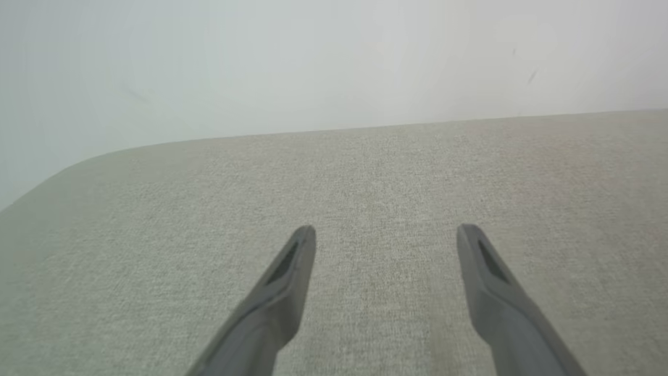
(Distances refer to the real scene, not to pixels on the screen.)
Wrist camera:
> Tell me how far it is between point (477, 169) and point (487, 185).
About 0.025 m
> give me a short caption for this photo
an open two-fingered gripper over a bare, grey-beige textured surface.
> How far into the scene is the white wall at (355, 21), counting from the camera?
About 0.514 m
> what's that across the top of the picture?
it's a plain, pale wall.
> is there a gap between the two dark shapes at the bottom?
yes, the two gripper fingers are apart with a gap between them.
